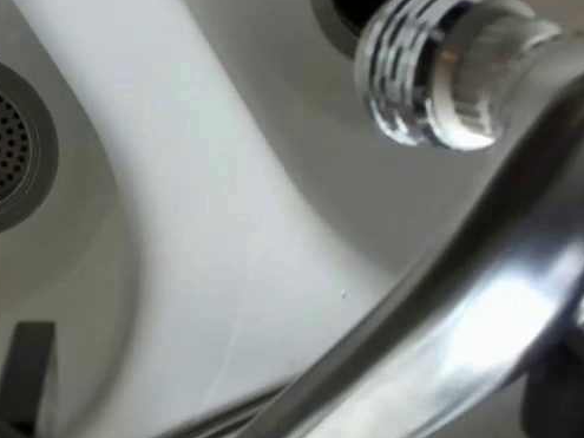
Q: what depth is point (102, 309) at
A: About 50.5 cm.
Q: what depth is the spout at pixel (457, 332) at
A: About 16.7 cm.
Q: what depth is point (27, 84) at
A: About 51.0 cm.
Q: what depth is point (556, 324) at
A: About 16.9 cm.
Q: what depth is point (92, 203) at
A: About 53.3 cm.
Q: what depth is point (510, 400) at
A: About 37.1 cm.
